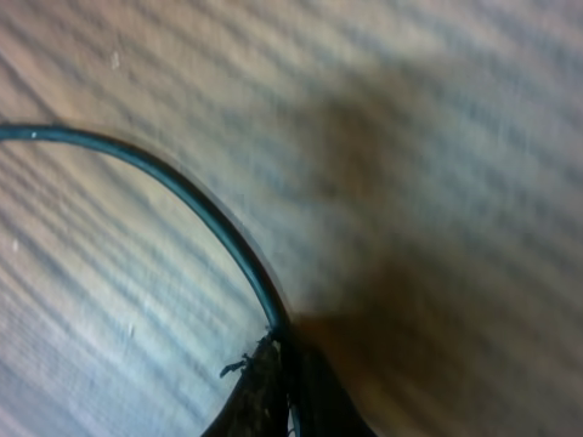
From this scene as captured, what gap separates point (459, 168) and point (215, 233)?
0.059m

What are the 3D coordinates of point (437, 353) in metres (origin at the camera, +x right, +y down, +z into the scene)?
(0.035, 0.032, 0.093)

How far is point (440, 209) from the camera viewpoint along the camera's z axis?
89 millimetres

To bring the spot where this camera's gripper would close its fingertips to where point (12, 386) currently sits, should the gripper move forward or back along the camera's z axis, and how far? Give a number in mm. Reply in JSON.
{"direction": "forward", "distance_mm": 18}

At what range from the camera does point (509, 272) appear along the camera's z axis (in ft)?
0.290

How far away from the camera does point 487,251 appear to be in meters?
0.089

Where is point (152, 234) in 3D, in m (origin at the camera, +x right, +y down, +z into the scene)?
(-0.035, 0.004, 0.100)

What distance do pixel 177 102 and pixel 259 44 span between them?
0.024 metres

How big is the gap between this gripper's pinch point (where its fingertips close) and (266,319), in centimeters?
1.3

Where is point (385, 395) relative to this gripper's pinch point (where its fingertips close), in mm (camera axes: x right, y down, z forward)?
(22, 9, 1)

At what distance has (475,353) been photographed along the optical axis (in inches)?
3.62

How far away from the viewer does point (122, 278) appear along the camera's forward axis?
103 mm

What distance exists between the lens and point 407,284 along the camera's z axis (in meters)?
0.092

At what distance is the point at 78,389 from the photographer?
0.359 feet

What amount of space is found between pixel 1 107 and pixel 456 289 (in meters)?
0.123

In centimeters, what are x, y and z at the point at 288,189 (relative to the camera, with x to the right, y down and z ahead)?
(-0.1, -0.7, 9.4)

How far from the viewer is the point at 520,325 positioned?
9.0 centimetres

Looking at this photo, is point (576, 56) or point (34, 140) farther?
point (34, 140)

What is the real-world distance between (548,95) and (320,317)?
2.81 inches

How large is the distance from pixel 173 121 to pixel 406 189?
0.190ft

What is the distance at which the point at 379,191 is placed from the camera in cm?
9.1

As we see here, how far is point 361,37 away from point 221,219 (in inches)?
2.09

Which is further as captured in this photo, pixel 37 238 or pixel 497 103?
pixel 37 238

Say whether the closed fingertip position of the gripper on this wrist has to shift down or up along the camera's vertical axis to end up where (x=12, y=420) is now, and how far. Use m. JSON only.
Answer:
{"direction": "down", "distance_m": 0.024}
